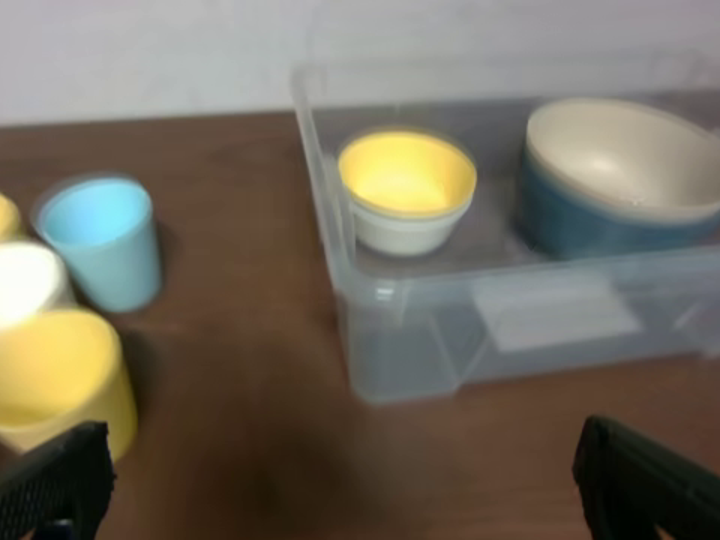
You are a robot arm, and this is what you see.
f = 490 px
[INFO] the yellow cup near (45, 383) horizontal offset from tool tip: left: 18.5cm
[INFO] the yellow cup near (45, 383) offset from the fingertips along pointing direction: 17.6cm
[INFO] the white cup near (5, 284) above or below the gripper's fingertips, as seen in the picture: above
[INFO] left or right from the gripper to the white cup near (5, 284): left
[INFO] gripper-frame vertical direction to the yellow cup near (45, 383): down
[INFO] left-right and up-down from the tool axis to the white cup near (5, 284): left: 22.4cm, down: 8.1cm
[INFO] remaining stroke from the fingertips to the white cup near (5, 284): 22.1cm
